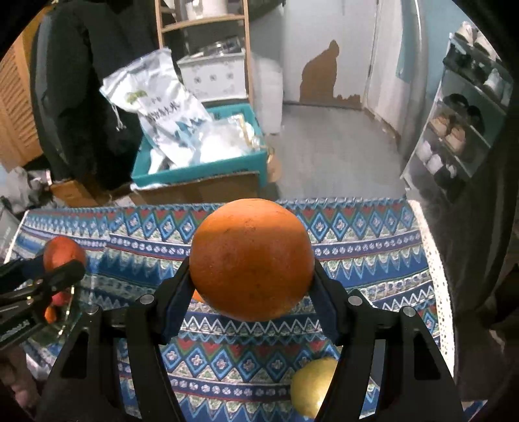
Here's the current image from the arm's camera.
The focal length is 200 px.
Does the width of the larger orange at x=251, y=260 exceed 10 centimeters?
Answer: Nope
